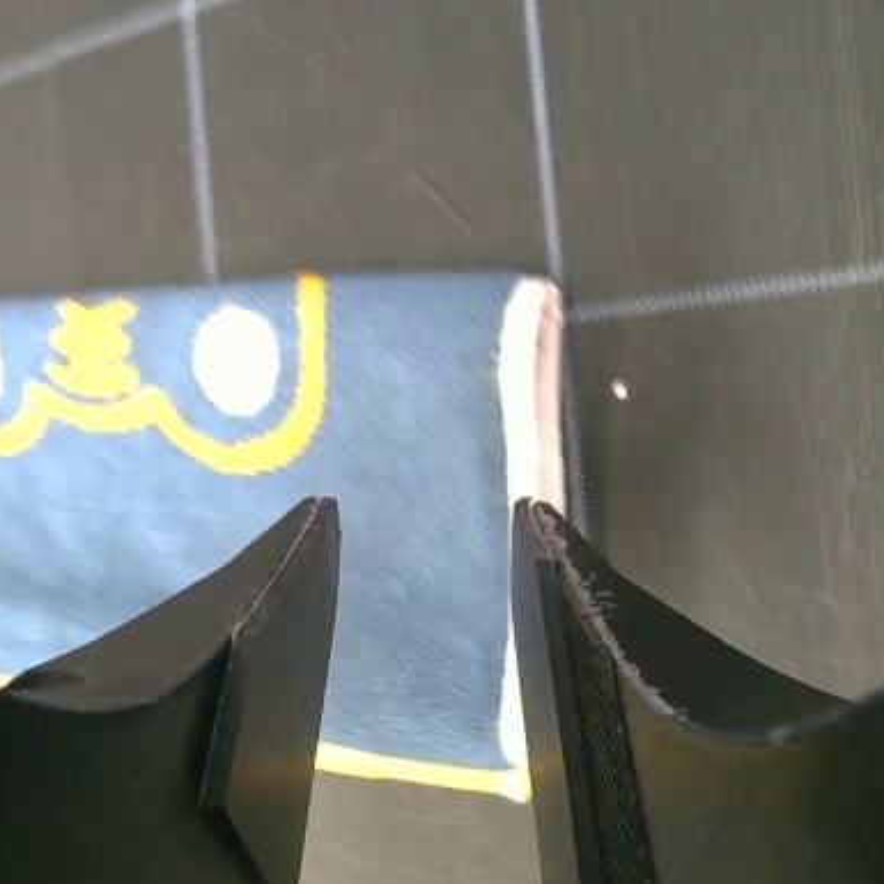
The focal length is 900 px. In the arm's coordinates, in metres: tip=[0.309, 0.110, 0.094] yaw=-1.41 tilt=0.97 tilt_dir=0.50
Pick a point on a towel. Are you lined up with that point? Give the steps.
Towel: at (33, 467)
Spot straight below the gripper: (566, 498)
Gap right in the image ≈ -0.158 m
Gap up in the image ≈ 0.004 m
Image right, in the arm's axes = (cos(yaw), sin(yaw)) = (cos(-1.41), sin(-1.41)) = (0.160, -0.987)
Image up, in the arm's axes = (-sin(yaw), cos(yaw)) = (0.987, 0.160)
Move = gap right × image right + gap up × image up = -0.158 × (0.160, -0.987) + 0.004 × (0.987, 0.160) = (-0.021, 0.157) m
Goal = tip + move = (0.309, 0.110) + (-0.021, 0.157) = (0.288, 0.267) m
Distance to move = √((-0.021)² + 0.157²) = 0.158 m
Lined up (within 0.02 m)? 0.158 ≥ 0.02, so no
